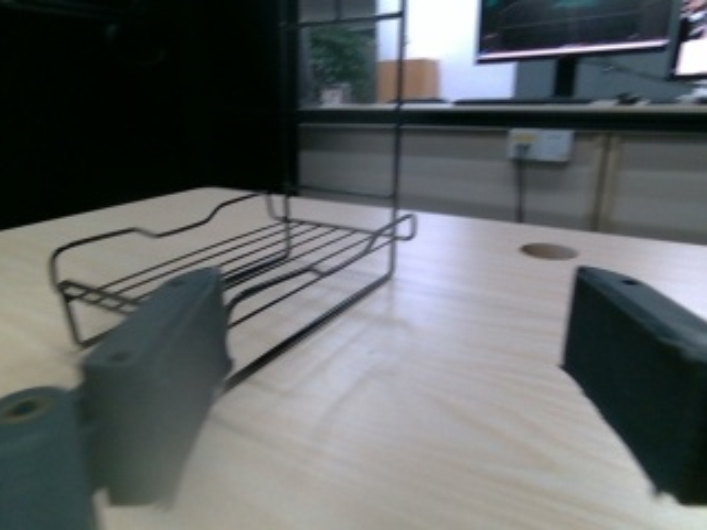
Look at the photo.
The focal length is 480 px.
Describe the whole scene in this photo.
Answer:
Two dark grey gripper fingers reach over a light wood-grain tabletop, with a black wire rack standing on the left. Behind the table are a pale partition with a white socket and cable, a monitor on a stand, and some green leaves. A large black area fills the upper left.
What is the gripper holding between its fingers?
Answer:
The gripper isn't holding anything; the space between its fingers is empty.
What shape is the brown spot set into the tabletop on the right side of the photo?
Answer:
Round, like a disc
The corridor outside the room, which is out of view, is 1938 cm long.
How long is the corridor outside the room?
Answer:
The corridor is 1938 cm long.
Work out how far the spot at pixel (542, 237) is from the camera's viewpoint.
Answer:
It's 468mm away.
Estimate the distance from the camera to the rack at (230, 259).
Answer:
422mm from the camera.
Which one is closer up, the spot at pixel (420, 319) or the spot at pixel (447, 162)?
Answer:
The spot at pixel (420, 319) is the nearer one.
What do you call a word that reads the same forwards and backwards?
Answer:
A palindrome
